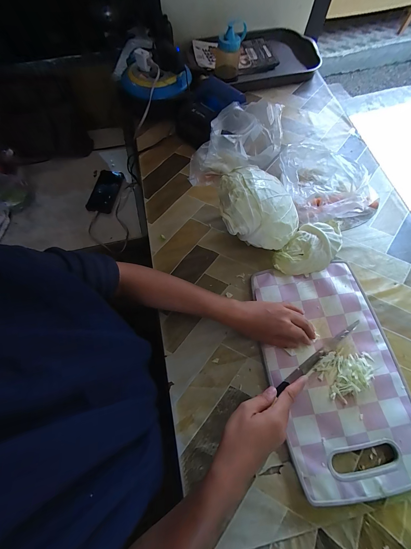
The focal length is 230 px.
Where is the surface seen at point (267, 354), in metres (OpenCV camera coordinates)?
(0.106, 0.136, 0.390)

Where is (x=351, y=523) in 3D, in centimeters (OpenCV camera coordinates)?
(20.3, 34.6, 31.7)

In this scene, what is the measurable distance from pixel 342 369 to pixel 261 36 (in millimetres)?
1029

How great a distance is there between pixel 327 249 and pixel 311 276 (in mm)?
57

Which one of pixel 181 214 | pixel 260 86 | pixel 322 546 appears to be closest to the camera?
pixel 322 546

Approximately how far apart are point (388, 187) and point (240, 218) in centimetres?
44.7

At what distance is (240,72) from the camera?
710 mm

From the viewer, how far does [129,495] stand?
10.35 inches

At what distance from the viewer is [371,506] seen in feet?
1.065

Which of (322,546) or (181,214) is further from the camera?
(181,214)

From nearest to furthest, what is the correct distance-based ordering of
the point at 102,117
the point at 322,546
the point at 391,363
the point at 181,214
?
the point at 322,546 → the point at 391,363 → the point at 181,214 → the point at 102,117

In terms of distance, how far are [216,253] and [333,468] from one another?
0.390 m

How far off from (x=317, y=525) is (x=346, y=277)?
1.258 feet

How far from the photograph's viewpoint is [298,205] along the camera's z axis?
18.71 inches

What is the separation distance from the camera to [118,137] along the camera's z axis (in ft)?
2.839

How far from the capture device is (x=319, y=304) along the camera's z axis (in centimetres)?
42.4

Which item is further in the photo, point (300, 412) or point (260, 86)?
point (260, 86)

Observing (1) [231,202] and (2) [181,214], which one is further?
(2) [181,214]

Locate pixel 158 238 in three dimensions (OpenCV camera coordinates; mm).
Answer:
(-100, -77, 484)

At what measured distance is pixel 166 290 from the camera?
0.368 meters

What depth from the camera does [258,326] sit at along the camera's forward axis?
363 millimetres

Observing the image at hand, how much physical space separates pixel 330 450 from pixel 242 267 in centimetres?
32.1

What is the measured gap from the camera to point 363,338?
40.2cm
